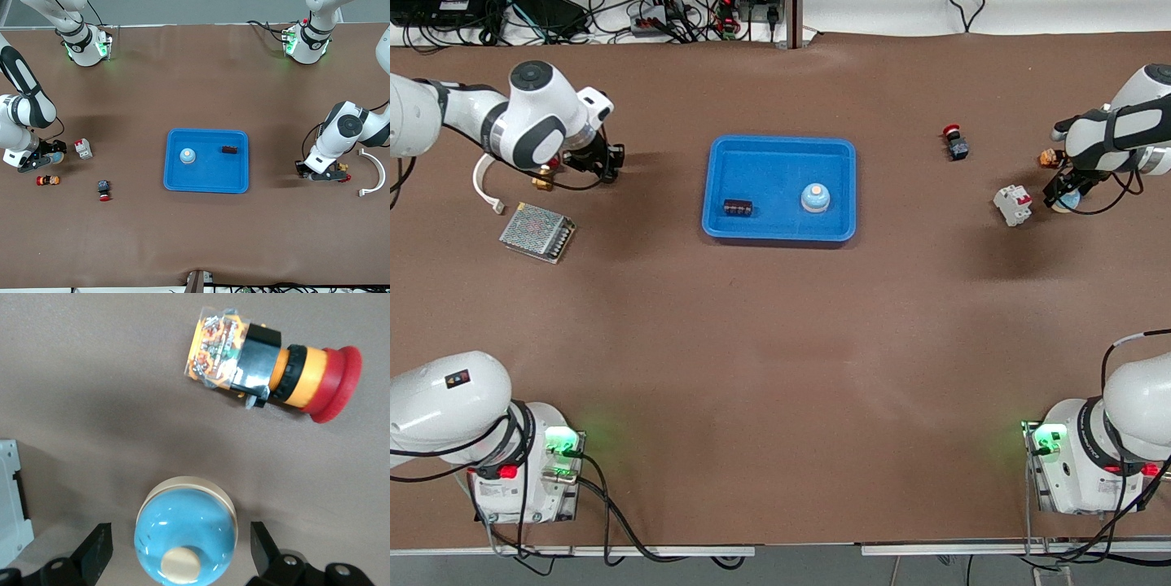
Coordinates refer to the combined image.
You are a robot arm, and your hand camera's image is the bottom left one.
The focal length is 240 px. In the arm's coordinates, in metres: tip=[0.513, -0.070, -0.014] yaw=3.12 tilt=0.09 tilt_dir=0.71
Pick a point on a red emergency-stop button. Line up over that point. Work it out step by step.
Red emergency-stop button: at (274, 373)
Going straight down, the gripper lands at: (180, 526)
Error right in the image ≈ 0.050 m
Error up in the image ≈ 0.099 m
Image right, in the arm's axes = (cos(yaw), sin(yaw)) = (cos(3.12), sin(3.12)) = (-1.000, 0.022)
Image up, in the arm's axes = (-sin(yaw), cos(yaw)) = (-0.022, -1.000)
Move = error right * image right + error up * image up = 0.050 * (-1.000, 0.022) + 0.099 * (-0.022, -1.000) = (-0.052, -0.098) m
Target = tip + move = (0.513, -0.070) + (-0.052, -0.098) = (0.461, -0.168) m
Distance to move = sqrt((-0.052)^2 + (-0.098)^2) = 0.111 m
Already lined up (within 0.02 m)? 0.111 >= 0.02, so no
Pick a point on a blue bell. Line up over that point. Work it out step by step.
Blue bell: at (186, 538)
Going straight down, the gripper lands at: (180, 526)
Error right in the image ≈ 0.008 m
Error up in the image ≈ 0.017 m, ignoring height (the point only appears below the landing spot because of the viewpoint)
Image right, in the arm's axes = (cos(yaw), sin(yaw)) = (cos(3.12), sin(3.12)) = (-1.000, 0.022)
Image up, in the arm's axes = (-sin(yaw), cos(yaw)) = (-0.022, -1.000)
Move = error right * image right + error up * image up = 0.008 * (-1.000, 0.022) + 0.017 * (-0.022, -1.000) = (-0.008, -0.017) m
Target = tip + move = (0.513, -0.070) + (-0.008, -0.017) = (0.505, -0.087) m
Distance to move = sqrt((-0.008)^2 + (-0.017)^2) = 0.019 m
Already lined up (within 0.02 m)? 0.019 < 0.02, so yes
